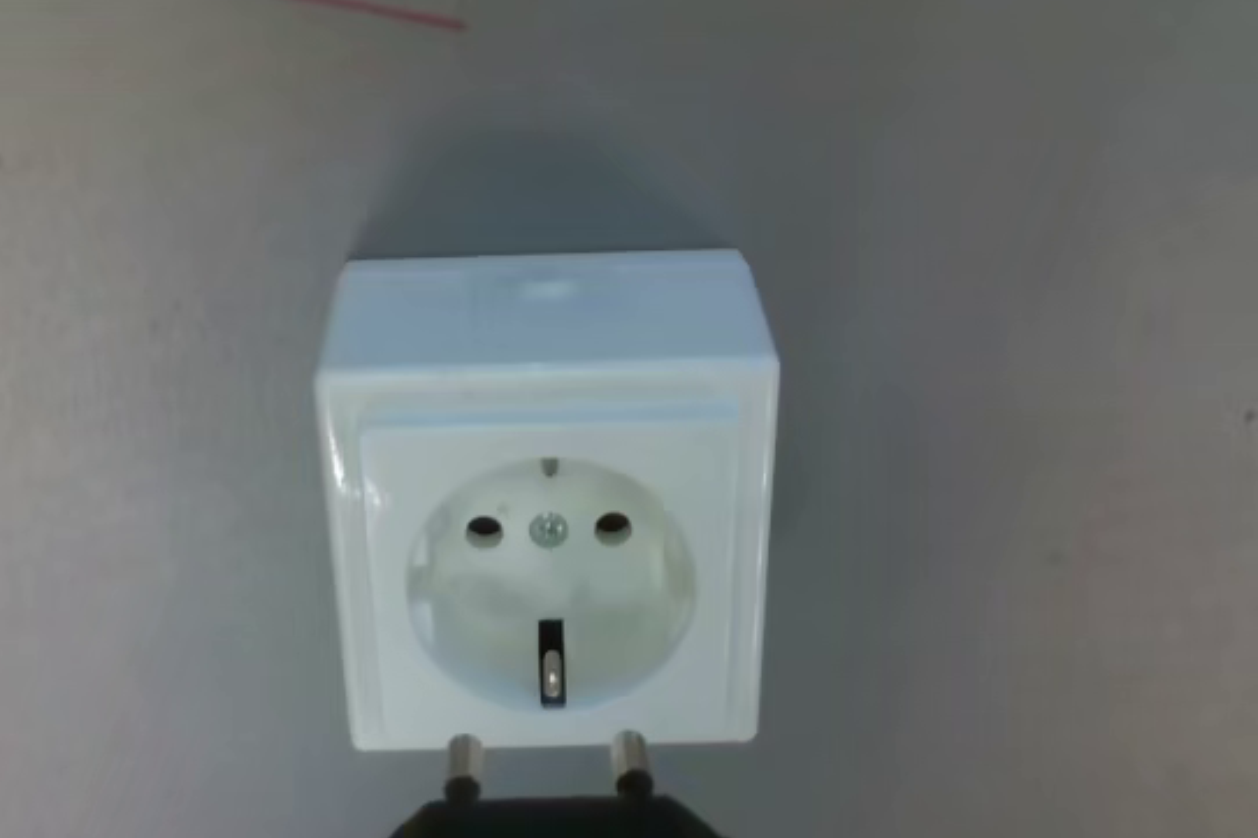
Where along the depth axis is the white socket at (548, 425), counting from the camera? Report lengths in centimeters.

About 18.4 cm

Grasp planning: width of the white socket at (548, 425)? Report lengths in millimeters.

About 59 mm

